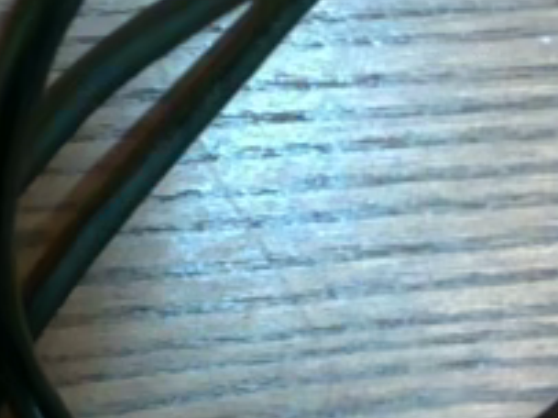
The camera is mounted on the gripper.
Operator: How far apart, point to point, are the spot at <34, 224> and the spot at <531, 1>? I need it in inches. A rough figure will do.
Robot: 3
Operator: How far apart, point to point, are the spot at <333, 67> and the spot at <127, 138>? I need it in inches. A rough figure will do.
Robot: 1
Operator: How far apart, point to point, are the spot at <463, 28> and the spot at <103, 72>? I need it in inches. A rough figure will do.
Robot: 2
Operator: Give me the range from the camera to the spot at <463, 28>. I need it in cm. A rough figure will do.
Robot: 13
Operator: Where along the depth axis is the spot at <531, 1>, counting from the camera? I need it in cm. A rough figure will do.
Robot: 13
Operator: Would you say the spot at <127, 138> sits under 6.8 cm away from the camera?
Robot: No.
